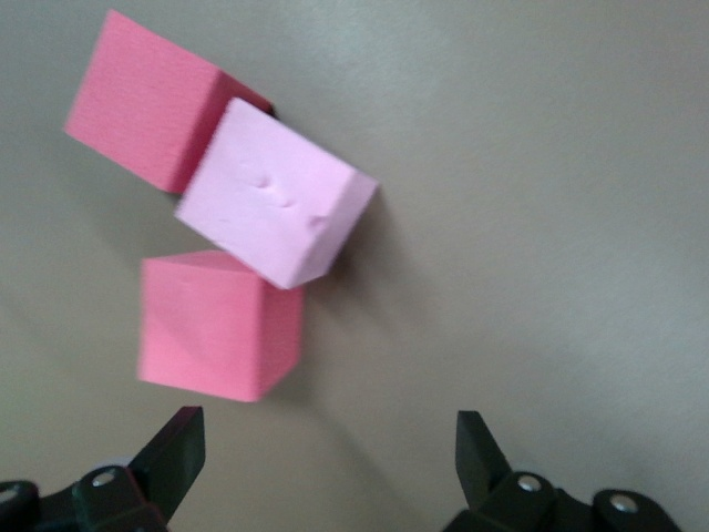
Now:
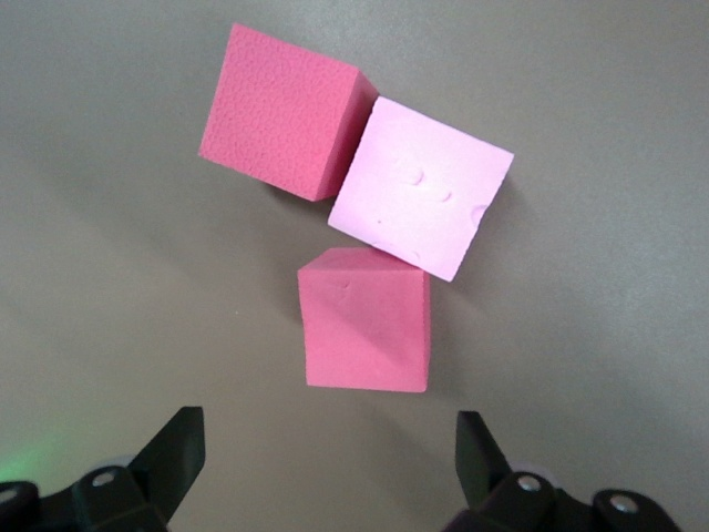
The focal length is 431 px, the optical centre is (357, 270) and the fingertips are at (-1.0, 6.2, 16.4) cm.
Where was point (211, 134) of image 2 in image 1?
[77, 112]
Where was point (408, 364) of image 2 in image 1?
[236, 369]
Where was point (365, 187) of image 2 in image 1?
[213, 184]
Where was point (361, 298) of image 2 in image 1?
[200, 296]
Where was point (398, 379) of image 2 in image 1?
[225, 384]
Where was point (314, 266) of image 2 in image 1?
[166, 259]
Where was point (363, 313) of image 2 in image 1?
[201, 311]
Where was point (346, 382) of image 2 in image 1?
[176, 381]
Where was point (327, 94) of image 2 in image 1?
[187, 89]
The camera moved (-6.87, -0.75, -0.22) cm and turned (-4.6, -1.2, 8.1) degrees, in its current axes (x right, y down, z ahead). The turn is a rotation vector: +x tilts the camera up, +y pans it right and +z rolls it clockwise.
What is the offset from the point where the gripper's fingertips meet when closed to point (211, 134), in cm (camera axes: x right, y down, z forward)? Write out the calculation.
In image 1: (77, 112)
Lens distortion: small
Corrected for the turn = (77, 112) rotated by (4.6, 1.2, -8.1) degrees = (60, 116)
Shift in x = 60 − 211 = -151 px
Pixels from centre = 60 − 357 = -297 px
Depth = (focal length × move right − pixels from centre × move ahead) ÷ shift = (431 × (-6.87) − (-297) × (-0.22)) ÷ (-151) = (-2960.97 − 65.34) ÷ (-151) = -3026.31 ÷ (-151) = 20.0 cm
Right of the camera = (x − centre x) × depth ÷ focal length = (211 − 357) × 20.0 ÷ 431 = -6.8 cm
Down from the camera = (y − centre y) × depth ÷ focal length = (134 − 270) × 20.0 ÷ 431 = -6.3 cm
Offset = (right, down, depth) − fingertips = (-6.8, -6.3, 20.0) − (-1.0, 6.2, 16.4) = (-5.8, -12.5, 3.6) cm
Between the fingers? no
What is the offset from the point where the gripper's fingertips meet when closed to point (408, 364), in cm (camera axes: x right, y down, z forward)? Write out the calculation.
In image 1: (236, 369)
Lens distortion: small
Corrected for the turn = (236, 369) rotated by (4.6, 1.2, -8.1) degrees = (260, 348)
Shift in x = 260 − 408 = -148 px
Pixels from centre = 260 − 357 = -97 px
Depth = (focal length × move right − pixels from centre × move ahead) ÷ shift = (431 × (-6.87) − (-97) × (-0.22)) ÷ (-148) = (-2960.97 − 21.34) ÷ (-148) = -2982.31 ÷ (-148) = 20.2 cm
Right of the camera = (x − centre x) × depth ÷ focal length = (408 − 357) × 20.2 ÷ 431 = 2.4 cm
Down from the camera = (y − centre y) × depth ÷ focal length = (364 − 270) × 20.2 ÷ 431 = 4.4 cm
Offset = (right, down, depth) − fingertips = (2.4, 4.4, 20.2) − (-1.0, 6.2, 16.4) = (3.4, -1.8, 3.8) cm
Between the fingers? no
